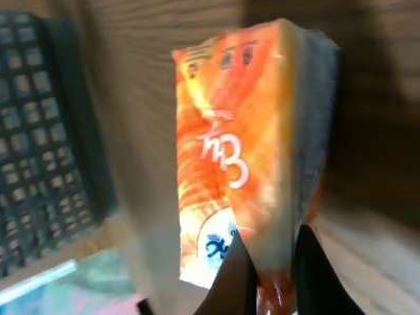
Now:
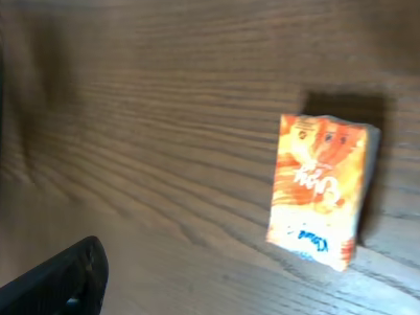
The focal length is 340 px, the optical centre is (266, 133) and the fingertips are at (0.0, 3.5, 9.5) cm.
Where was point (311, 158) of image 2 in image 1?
[211, 109]
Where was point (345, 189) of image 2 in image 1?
[257, 155]
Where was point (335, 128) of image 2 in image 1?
[236, 38]
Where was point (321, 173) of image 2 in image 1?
[219, 130]
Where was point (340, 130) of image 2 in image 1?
[241, 39]
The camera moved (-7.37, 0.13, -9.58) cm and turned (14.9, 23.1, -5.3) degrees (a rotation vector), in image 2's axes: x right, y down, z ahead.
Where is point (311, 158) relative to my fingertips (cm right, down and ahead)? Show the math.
Match in image 1: (211, 109)
Lens distortion: small
With the camera's turn undone = (211, 109) rotated by (-14.9, -23.1, 5.3) degrees = (47, 190)
Parallax in x = 47 - 311 = -264 px
Pixels from centre = 47 - 266 = -219 px
Depth = (focal length * move right - pixels from centre * move ahead) / parallax = (340 * (-7.37) - (-219) * (-9.58)) / (-264) = (-2505.8 - 2098.02) / (-264) = -4603.82 / (-264) = 17.4 cm
Right of the camera = (x - centre x) * depth / focal length = (311 - 266) * 17.4 / 340 = 2.3 cm
Down from the camera = (y - centre y) * depth / focal length = (158 - 133) * 17.4 / 340 = 1.3 cm
Offset = (right, down, depth) - fingertips = (2.3, 1.3, 17.4) - (0.0, 3.5, 9.5) = (2.3, -2.2, 7.9) cm
Between the fingers? no
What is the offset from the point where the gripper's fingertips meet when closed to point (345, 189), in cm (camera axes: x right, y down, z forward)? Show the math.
Match in image 1: (257, 155)
Lens distortion: small
With the camera's turn undone = (257, 155) rotated by (-14.9, -23.1, 5.3) degrees = (98, 248)
Parallax in x = 98 - 345 = -247 px
Pixels from centre = 98 - 266 = -168 px
Depth = (focal length * move right - pixels from centre * move ahead) / parallax = (340 * (-7.37) - (-168) * (-9.58)) / (-247) = (-2505.8 - 1609.44) / (-247) = -4115.24 / (-247) = 16.7 cm
Right of the camera = (x - centre x) * depth / focal length = (345 - 266) * 16.7 / 340 = 3.9 cm
Down from the camera = (y - centre y) * depth / focal length = (189 - 133) * 16.7 / 340 = 2.8 cm
Offset = (right, down, depth) - fingertips = (3.9, 2.8, 16.7) - (0.0, 3.5, 9.5) = (3.9, -0.7, 7.2) cm
Between the fingers? no
